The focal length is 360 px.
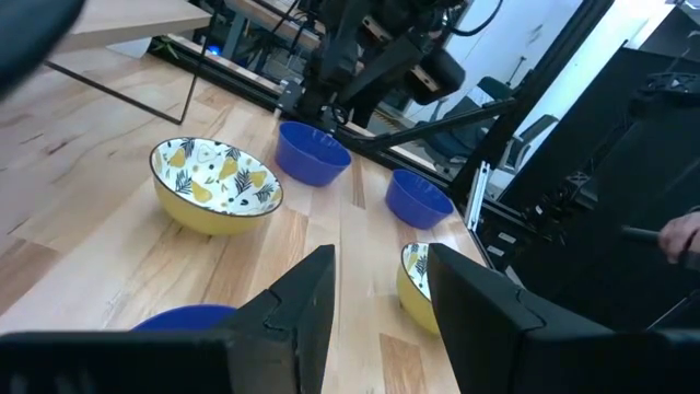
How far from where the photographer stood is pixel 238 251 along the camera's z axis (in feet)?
1.122

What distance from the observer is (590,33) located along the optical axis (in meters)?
0.625

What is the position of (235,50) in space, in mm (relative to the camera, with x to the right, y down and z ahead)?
(-755, -969, 2279)

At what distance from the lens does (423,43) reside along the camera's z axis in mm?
323

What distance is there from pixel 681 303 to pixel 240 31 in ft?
9.306

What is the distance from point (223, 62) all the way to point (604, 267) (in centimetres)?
237.3

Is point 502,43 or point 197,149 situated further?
point 502,43

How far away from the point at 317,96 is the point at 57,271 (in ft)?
1.708

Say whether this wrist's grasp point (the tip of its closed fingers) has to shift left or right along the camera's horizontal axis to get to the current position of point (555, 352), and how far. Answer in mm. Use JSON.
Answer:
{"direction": "right", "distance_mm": 20}

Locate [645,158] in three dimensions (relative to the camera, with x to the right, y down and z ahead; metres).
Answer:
(1.761, -0.256, 2.102)

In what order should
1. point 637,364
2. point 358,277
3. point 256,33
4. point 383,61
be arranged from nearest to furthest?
point 637,364
point 383,61
point 358,277
point 256,33

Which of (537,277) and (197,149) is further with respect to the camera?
(537,277)

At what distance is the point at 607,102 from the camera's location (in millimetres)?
2367

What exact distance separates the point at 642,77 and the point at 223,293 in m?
2.803

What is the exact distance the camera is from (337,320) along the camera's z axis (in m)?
0.333

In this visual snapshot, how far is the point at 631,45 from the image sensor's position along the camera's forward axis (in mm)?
2414

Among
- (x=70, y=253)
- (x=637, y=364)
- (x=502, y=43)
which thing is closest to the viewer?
(x=637, y=364)

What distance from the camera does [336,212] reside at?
1.620 ft

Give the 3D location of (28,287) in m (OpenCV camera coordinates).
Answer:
(-0.207, 0.055, 0.224)

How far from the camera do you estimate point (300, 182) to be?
1.686 ft

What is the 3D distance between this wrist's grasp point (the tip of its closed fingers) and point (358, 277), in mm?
298

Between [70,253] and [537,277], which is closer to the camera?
[70,253]

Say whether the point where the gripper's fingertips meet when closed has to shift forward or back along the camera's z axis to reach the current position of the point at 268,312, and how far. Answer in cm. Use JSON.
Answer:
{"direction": "back", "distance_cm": 4.5}

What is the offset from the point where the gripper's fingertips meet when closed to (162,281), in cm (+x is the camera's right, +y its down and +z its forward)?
(-15.8, 4.4, 16.4)

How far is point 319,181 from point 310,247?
0.462ft

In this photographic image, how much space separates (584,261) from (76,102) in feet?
8.646

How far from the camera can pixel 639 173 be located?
2.107 m
